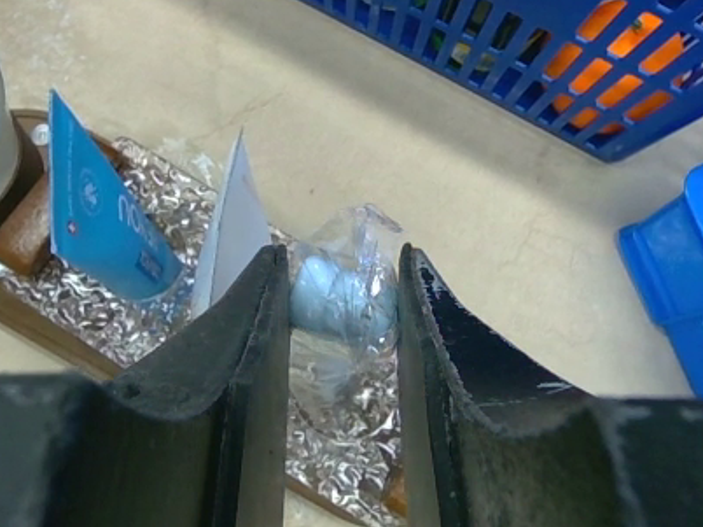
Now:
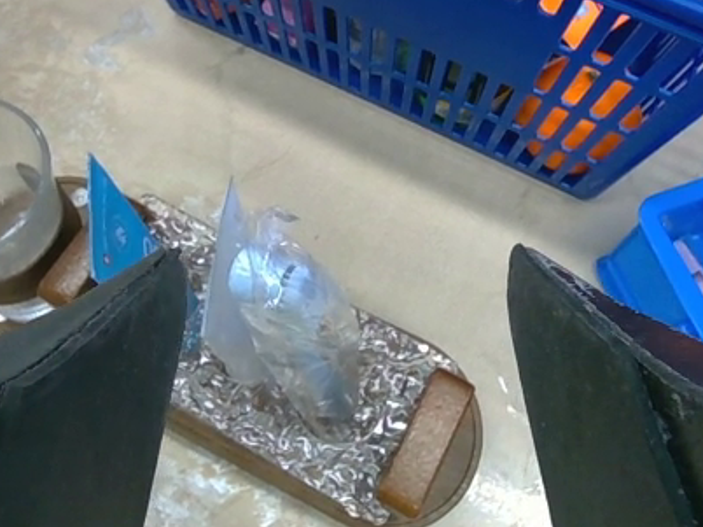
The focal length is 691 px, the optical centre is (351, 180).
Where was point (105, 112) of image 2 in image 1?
[74, 37]
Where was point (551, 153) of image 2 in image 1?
[582, 110]
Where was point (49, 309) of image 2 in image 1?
[1, 267]
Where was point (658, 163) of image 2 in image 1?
[695, 128]
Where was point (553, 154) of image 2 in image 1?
[583, 112]
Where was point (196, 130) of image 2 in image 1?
[178, 62]
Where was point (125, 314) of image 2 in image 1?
on the gripper
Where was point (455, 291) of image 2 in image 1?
[464, 258]
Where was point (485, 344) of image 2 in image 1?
[494, 317]
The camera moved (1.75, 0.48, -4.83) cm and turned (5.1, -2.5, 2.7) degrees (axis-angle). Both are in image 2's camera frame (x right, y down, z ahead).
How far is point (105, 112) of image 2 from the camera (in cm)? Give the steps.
Match in image 1: (74, 37)
Lens distortion: small
Without the rotation = (74, 37) rotated by (-5.1, 2.5, -2.7) degrees = (107, 114)
Parallax in x = 107 - 105 = 2 px, too small to triangulate
Estimated depth ≈ 46.3 cm
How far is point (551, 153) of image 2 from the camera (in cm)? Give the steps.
Match in image 1: (582, 110)
Lens distortion: small
Without the rotation = (582, 110) rotated by (-5.1, 2.5, -2.7) degrees = (612, 160)
Parallax in x = 612 - 551 = 61 px
Pixels from centre = 612 - 351 = 261 px
Depth = (focal length × move right - pixels from centre × move ahead) / parallax = (691 × 1.75 - 261 × (-4.83)) / 61 = (1209.25 - (-1260.63)) / 61 = 2469.88 / 61 = 40.5 cm
